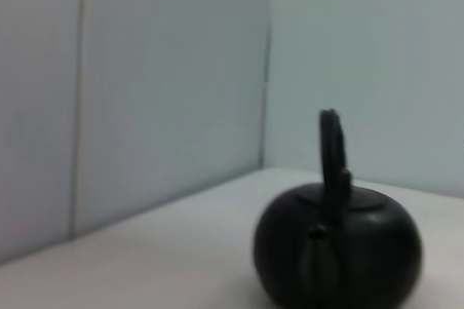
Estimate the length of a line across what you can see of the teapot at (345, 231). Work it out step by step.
True size: about 11.3 cm
Endpoints: (280, 194), (419, 273)
Apparent size = sqrt((419 - 280)^2 + (273 - 194)^2) = 160 px
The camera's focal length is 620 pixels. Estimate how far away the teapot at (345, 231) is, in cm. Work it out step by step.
Depth = focal length * true size / apparent size = 620 * 11.3 / 160 = 43.8 cm
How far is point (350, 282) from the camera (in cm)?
41.4
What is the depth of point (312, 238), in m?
0.421
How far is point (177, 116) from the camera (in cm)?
75.7
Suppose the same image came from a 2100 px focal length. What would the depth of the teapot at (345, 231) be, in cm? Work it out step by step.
Depth = focal length * true size / apparent size = 2100 * 11.3 / 160 = 148.3 cm
